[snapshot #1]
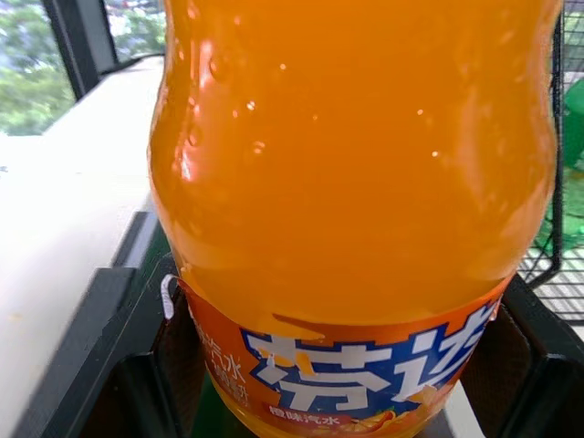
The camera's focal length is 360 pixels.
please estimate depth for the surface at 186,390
70 millimeters.
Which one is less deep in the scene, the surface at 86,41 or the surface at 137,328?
The surface at 137,328.
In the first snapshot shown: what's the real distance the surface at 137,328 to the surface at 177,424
21 millimeters.
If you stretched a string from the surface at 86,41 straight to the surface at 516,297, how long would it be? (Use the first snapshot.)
949 millimeters.
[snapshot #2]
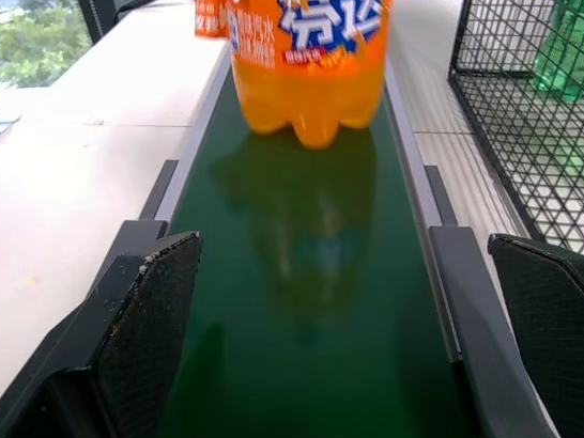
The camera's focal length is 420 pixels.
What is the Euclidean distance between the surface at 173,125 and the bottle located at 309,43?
200 millimeters.
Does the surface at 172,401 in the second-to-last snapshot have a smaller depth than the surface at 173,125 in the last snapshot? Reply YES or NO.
YES.
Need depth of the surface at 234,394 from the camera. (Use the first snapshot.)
66 millimeters.
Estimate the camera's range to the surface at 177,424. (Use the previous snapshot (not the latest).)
67 millimeters.
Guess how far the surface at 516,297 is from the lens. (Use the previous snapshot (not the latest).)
67 millimeters.
